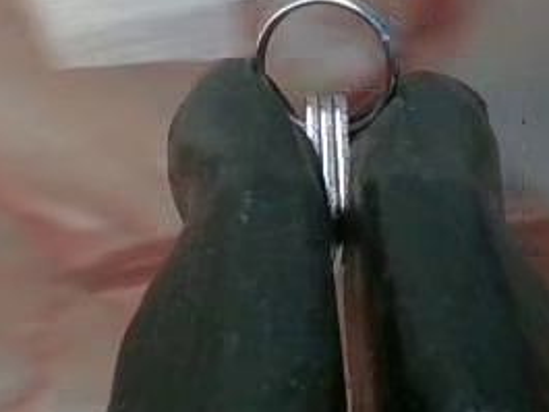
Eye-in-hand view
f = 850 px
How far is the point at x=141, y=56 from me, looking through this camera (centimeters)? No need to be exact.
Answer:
14 cm
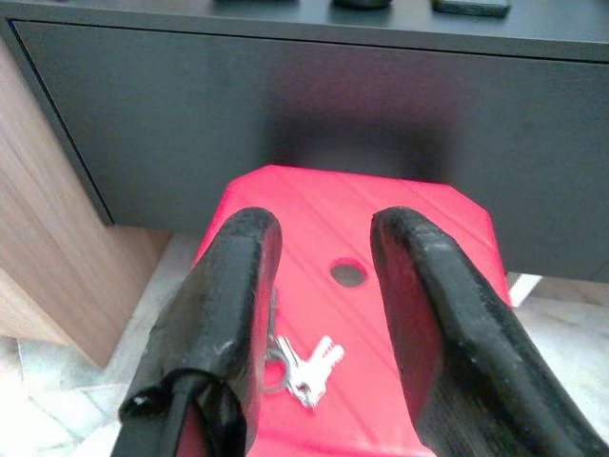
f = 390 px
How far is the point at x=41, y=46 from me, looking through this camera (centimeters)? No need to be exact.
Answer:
42 cm
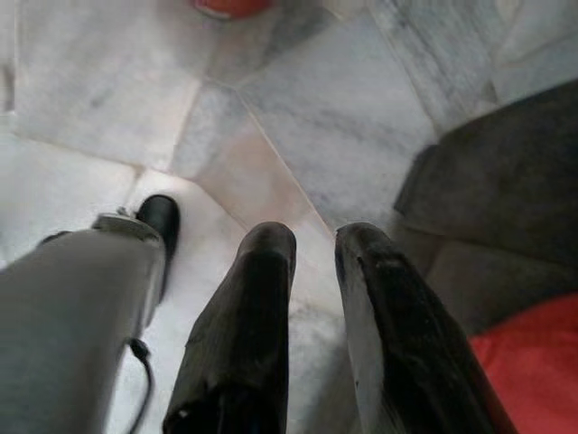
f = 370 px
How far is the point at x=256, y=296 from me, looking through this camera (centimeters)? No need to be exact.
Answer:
6 cm
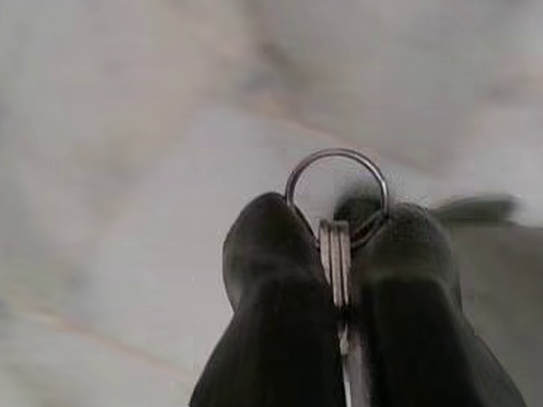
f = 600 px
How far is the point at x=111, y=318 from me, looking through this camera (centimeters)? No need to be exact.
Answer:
66 cm
